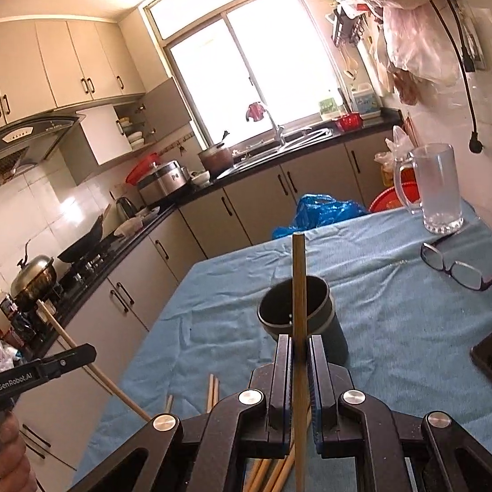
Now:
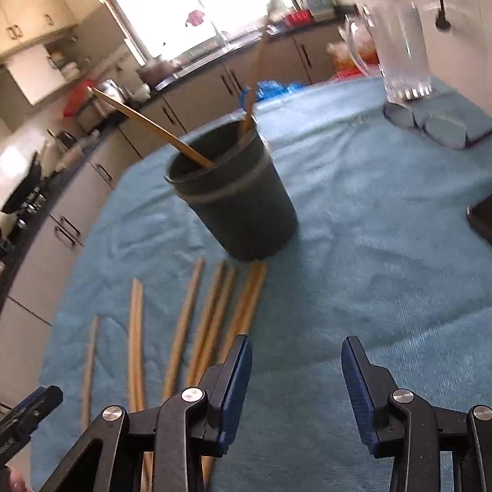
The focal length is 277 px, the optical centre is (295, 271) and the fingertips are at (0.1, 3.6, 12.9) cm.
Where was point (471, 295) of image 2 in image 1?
[463, 411]
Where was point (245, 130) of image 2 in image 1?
[322, 296]
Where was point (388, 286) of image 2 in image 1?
[406, 404]
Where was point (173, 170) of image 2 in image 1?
[264, 310]
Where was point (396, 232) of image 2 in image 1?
[417, 365]
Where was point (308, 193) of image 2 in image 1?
[357, 329]
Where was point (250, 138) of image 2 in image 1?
[324, 301]
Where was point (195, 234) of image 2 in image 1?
[265, 347]
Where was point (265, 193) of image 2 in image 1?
[329, 339]
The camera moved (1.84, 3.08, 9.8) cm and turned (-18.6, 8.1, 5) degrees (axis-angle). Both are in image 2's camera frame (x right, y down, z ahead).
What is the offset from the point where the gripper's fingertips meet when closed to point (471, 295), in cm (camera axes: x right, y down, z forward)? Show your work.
Same point in image 1: (463, 411)
Lens distortion: too large to triangulate
Depth by eye ≈ 16.0 cm
Right of the camera ≈ 12.0 cm
Down from the camera ≈ 1.6 cm
Offset = (right, down, depth) - fingertips = (12.0, 1.6, 16.0) - (0.1, 3.6, 12.9) = (11.9, -2.0, 3.1) cm
Between the fingers? no
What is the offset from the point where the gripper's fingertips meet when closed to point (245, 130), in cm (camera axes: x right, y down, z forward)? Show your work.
Same point in image 1: (322, 296)
Lens distortion: too large to triangulate
Depth by eye ≈ 18.0 cm
Right of the camera ≈ -3.6 cm
Down from the camera ≈ -10.2 cm
Offset = (right, down, depth) - fingertips = (-3.6, -10.2, 18.0) - (0.1, 3.6, 12.9) = (-3.7, -13.8, 5.1) cm
Between the fingers? no
